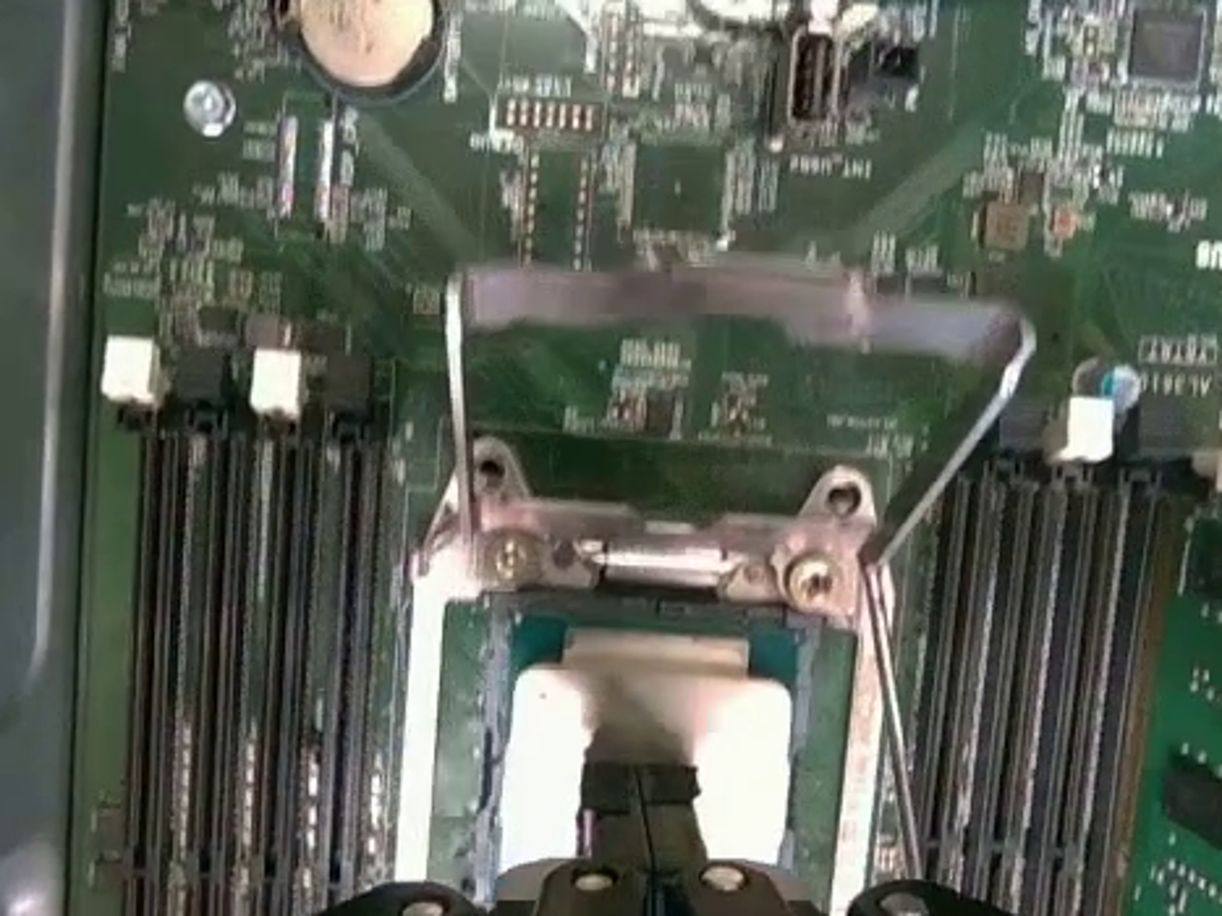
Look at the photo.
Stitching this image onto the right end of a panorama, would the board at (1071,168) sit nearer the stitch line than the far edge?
no

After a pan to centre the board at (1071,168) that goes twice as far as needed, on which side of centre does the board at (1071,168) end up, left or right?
left

